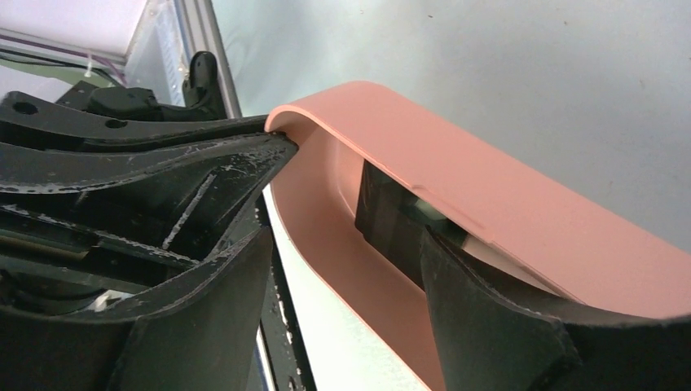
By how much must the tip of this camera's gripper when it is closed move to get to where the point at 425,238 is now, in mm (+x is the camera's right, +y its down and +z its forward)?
(32, 0, -11)

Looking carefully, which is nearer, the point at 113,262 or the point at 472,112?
the point at 113,262

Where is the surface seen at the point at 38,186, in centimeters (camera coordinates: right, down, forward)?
(-11.4, -0.3, 12.8)

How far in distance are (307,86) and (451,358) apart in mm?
250

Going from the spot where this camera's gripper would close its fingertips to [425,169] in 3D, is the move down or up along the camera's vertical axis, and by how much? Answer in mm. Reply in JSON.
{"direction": "up", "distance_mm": 26}

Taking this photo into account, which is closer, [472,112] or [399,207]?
[399,207]

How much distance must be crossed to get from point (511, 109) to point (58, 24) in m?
0.699

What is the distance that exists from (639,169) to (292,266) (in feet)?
0.842

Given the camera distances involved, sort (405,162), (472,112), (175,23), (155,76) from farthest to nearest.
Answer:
(155,76)
(175,23)
(472,112)
(405,162)

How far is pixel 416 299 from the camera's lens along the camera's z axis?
0.184 meters

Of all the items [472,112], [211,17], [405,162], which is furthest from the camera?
[211,17]

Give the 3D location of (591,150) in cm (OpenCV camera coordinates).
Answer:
(11.4, -2.1, 16.4)

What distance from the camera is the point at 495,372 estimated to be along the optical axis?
0.075 m

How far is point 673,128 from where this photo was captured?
14.4cm

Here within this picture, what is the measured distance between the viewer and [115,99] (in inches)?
11.90

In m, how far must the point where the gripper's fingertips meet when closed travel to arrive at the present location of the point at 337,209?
0.056

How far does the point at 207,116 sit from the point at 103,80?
0.385m

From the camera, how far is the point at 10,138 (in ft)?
0.461

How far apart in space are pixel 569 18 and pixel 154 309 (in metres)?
0.207

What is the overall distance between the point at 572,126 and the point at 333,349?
9.05 inches

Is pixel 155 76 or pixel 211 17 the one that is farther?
pixel 155 76

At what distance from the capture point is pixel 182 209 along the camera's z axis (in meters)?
0.165

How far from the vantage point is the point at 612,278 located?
0.094 meters

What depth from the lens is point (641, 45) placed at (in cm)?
15.1

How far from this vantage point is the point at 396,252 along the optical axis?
18.5 cm

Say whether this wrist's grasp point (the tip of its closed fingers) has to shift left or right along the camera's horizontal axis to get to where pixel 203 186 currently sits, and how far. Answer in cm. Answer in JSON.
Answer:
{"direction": "left", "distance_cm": 6.4}

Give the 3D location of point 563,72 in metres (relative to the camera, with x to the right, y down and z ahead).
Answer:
(0.106, -0.060, 0.171)
